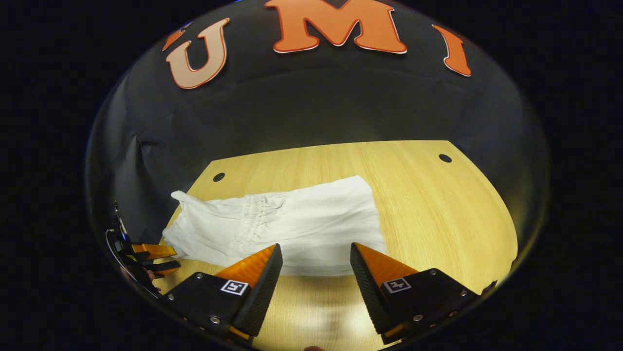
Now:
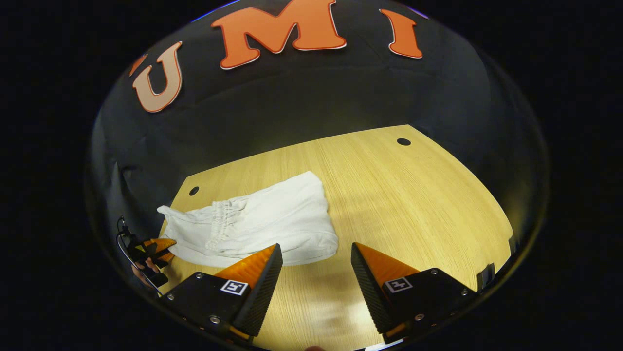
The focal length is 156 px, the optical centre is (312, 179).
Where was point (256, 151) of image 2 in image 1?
[294, 145]
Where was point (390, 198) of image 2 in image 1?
[433, 213]
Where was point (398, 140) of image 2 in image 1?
[440, 156]
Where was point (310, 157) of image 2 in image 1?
[354, 160]
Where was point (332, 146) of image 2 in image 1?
[377, 152]
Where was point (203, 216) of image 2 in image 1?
[227, 208]
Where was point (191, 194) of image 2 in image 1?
[214, 180]
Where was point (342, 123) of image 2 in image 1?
[389, 129]
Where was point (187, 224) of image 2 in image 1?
[207, 215]
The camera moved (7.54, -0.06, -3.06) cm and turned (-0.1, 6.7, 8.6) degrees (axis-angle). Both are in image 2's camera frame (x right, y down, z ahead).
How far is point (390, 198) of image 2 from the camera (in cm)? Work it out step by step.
Match in image 1: (433, 213)
Lens distortion: too large to triangulate
Depth by eye ≈ 34.8 cm
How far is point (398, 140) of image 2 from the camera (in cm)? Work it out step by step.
Match in image 1: (440, 156)
Lens distortion: too large to triangulate
Depth by eye ≈ 52.9 cm
